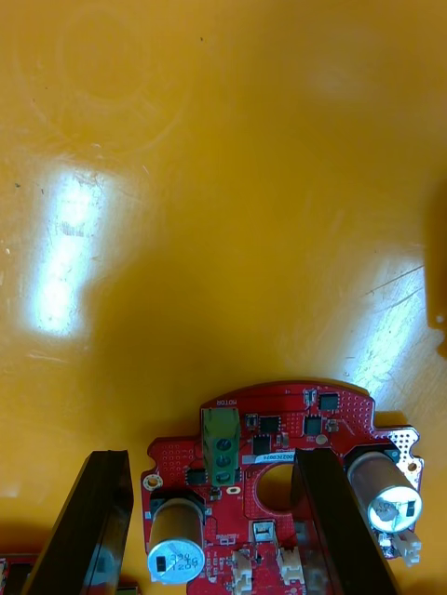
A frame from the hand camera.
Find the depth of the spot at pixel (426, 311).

103 mm

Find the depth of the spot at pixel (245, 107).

81 mm

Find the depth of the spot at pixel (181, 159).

84 mm

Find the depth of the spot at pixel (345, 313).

102 mm

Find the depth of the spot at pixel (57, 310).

97 mm

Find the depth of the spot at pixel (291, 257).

95 mm

